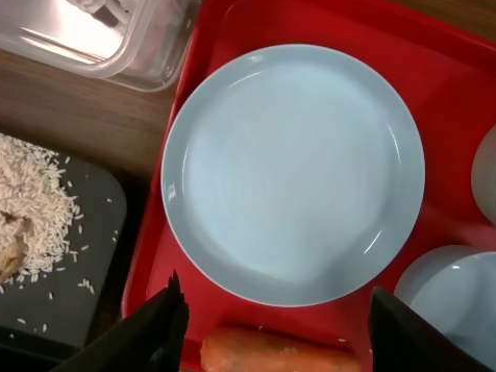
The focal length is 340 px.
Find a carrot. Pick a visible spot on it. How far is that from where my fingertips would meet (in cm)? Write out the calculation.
Where the fingertips would meet: pixel (274, 305), depth ≈ 9.5 cm
Carrot: pixel (239, 350), depth ≈ 24.7 cm
Forward = object depth - fingertip depth = 24.7 - 9.5 = 15.2 cm
Right of the fingertips ≈ -2.7 cm
Down from the fingertips ≈ 8.7 cm
Distance = √(forward² + right² + down²) = √(15.2² + (-2.7)² + 8.7²) = 17.7 cm
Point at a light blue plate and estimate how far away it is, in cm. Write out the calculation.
Location: (294, 172)
Opposite edges: (162, 175), (423, 175)
Apparent size = 423 - 162 = 261 px
Actual size ≈ 18.6 cm
Depth = focal length · actual size / apparent size = 340 · 18.6 / 261 = 24.2 cm
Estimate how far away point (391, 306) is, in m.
0.079
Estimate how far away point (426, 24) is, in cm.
23.3
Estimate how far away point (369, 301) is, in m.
0.280
